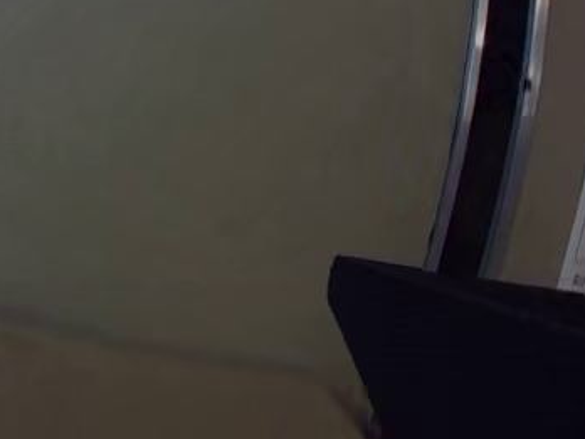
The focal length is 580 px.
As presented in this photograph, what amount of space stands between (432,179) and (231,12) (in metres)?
0.292

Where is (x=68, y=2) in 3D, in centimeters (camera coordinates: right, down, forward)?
(-21.4, -21.0, 50.2)

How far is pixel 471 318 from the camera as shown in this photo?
7.6 centimetres

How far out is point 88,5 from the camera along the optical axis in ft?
1.667

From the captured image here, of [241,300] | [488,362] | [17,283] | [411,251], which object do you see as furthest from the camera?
[411,251]

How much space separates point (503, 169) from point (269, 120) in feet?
0.988

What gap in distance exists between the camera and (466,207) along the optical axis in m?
0.666

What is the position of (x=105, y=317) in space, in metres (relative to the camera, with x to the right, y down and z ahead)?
(-0.186, 0.103, 0.563)

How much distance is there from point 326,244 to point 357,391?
187mm

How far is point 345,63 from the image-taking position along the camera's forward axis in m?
0.597

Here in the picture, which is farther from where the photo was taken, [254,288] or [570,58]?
[570,58]

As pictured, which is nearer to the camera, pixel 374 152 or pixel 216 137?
pixel 216 137

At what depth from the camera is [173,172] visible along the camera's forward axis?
561mm

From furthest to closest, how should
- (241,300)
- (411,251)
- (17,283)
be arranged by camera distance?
(411,251) → (241,300) → (17,283)

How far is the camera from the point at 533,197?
689mm

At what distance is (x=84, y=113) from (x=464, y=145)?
421 millimetres

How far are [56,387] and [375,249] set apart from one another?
1.199 ft

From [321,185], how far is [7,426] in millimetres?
387

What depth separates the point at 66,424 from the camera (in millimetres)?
382

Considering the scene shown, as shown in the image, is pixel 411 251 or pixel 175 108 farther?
pixel 411 251

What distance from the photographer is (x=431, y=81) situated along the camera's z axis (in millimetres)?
632

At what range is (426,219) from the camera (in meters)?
0.657

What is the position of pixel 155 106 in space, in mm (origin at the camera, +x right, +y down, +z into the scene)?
(-133, -110, 545)
